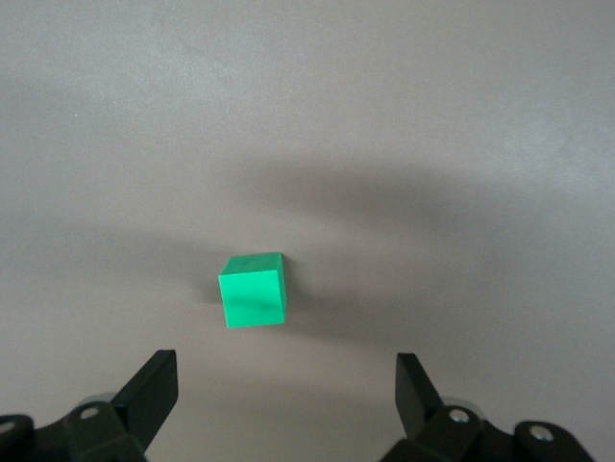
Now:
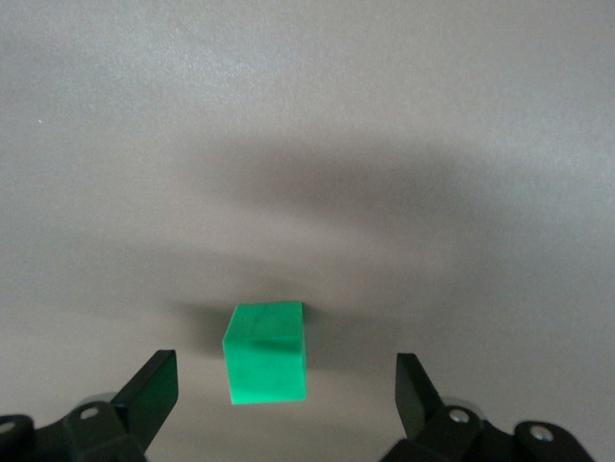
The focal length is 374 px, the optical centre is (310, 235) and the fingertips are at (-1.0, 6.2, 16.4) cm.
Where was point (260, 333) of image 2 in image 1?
[248, 270]
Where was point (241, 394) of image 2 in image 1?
[234, 319]
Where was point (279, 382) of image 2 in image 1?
[262, 308]
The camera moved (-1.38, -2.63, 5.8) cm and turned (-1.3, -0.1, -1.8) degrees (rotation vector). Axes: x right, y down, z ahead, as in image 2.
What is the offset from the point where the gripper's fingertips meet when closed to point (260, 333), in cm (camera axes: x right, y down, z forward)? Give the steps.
Same point in image 1: (248, 270)
Lens distortion: small
With the camera's turn undone = (248, 270) rotated by (1.3, 0.1, 1.8) degrees = (248, 260)
Shift in y = 260 − 333 = -73 px
Pixels from centre = 260 − 235 = 25 px
Depth = (focal length × move down − pixels from centre × move ahead) / shift = (374 × (-2.63) − 25 × 5.8) / (-73) = (-983.62 − 145) / (-73) = -1128.62 / (-73) = 15.5 cm
Right of the camera = (x − centre x) × depth / focal length = (260 − 310) × 15.5 / 374 = -2.1 cm
Down from the camera = (y − centre y) × depth / focal length = (333 − 235) × 15.5 / 374 = 4.1 cm
Offset = (right, down, depth) − fingertips = (-2.1, 4.1, 15.5) − (-1.0, 6.2, 16.4) = (-1.1, -2.1, -0.9) cm
Would the fingertips close on that exact spot? no
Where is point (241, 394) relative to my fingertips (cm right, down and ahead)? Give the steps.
Same point in image 1: (234, 319)
Lens distortion: small
With the camera's turn undone = (234, 319) rotated by (1.3, 0.1, 1.8) degrees = (233, 308)
Shift in y = 308 − 394 = -86 px
Pixels from centre = 308 − 235 = 73 px
Depth = (focal length × move down − pixels from centre × move ahead) / shift = (374 × (-2.63) − 73 × 5.8) / (-86) = (-983.62 − 423.4) / (-86) = -1407.02 / (-86) = 16.4 cm
Right of the camera = (x − centre x) × depth / focal length = (241 − 310) × 16.4 / 374 = -3.0 cm
Down from the camera = (y − centre y) × depth / focal length = (394 − 235) × 16.4 / 374 = 7.0 cm
Offset = (right, down, depth) − fingertips = (-3.0, 7.0, 16.4) − (-1.0, 6.2, 16.4) = (-2.0, 0.8, 0.0) cm
Would the fingertips close on that exact spot? maybe
